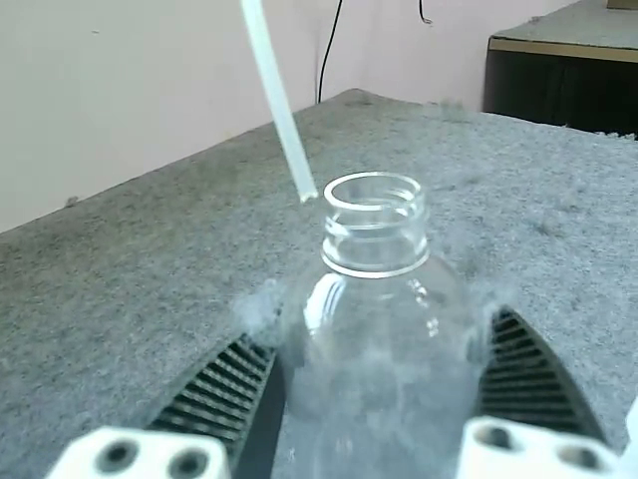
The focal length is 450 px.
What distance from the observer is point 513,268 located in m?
0.337

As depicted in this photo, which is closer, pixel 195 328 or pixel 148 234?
pixel 195 328

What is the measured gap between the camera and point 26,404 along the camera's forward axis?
0.264 m

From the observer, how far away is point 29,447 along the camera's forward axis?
0.239m

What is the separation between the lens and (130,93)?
471 millimetres

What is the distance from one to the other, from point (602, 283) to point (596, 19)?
40.53 inches

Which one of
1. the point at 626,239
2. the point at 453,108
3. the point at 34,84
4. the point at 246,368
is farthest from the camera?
the point at 453,108

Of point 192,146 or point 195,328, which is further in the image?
point 192,146

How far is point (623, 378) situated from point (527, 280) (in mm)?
90

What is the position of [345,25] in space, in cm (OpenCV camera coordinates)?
(3.9, -31.6, 67.0)

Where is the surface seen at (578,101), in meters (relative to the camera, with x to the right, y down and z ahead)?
(0.630, -0.333, 1.094)

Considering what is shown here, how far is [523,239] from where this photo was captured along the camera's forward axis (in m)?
0.367

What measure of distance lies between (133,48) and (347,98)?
340mm

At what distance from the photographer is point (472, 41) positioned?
96.1 cm

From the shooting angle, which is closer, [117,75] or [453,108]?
[117,75]

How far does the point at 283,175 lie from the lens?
0.497 metres

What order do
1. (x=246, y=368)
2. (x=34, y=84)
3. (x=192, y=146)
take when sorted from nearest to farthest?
(x=246, y=368)
(x=34, y=84)
(x=192, y=146)

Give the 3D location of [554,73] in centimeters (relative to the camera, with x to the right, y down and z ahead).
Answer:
(56.7, -39.8, 108.6)

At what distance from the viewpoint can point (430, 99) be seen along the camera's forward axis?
35.79 inches

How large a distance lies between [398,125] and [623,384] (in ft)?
1.385

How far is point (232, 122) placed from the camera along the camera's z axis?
0.581 meters

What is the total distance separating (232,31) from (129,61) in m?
0.135

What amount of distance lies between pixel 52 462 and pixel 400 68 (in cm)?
76.0
